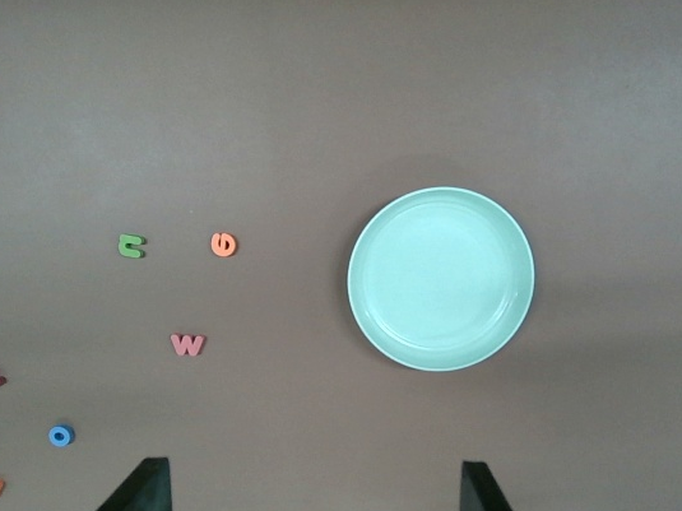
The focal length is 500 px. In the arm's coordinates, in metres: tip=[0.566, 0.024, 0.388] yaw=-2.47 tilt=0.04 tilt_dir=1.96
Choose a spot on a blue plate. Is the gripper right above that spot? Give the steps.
Blue plate: at (441, 264)
Where the gripper would land: (343, 291)
Offset right in the picture ~ 0.107 m
Offset up in the picture ~ 0.030 m
Picture right, in the arm's axes = (cos(yaw), sin(yaw)) = (cos(-2.47), sin(-2.47)) = (-0.783, -0.622)
Picture up, in the arm's axes = (-sin(yaw), cos(yaw)) = (0.622, -0.783)
Move = offset right * picture right + offset up * picture up = 0.107 * (-0.783, -0.622) + 0.030 * (0.622, -0.783) = (-0.065, -0.090) m
New position = tip + move = (0.566, 0.024) + (-0.065, -0.090) = (0.501, -0.066) m
Length of the move = sqrt((-0.065)**2 + (-0.090)**2) = 0.111 m
Lined up (within 0.02 m)? 0.111 >= 0.02, so no
